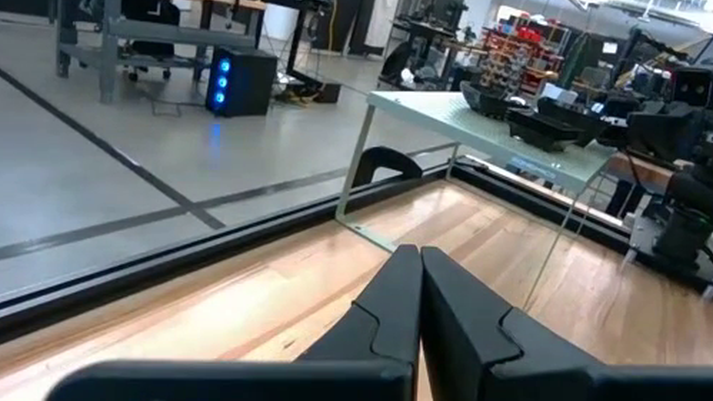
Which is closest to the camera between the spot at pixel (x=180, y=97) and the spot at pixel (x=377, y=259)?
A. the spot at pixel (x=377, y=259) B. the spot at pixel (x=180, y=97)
A

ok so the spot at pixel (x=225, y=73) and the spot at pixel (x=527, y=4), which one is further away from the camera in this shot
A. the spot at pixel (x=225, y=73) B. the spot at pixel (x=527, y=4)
B

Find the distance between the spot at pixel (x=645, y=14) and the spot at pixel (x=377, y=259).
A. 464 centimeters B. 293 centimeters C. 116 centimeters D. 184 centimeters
A

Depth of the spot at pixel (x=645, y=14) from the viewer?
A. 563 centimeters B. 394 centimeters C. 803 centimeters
B

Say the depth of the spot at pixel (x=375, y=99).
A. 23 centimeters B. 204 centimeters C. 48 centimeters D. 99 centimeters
C

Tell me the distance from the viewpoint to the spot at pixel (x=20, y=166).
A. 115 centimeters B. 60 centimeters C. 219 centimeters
C

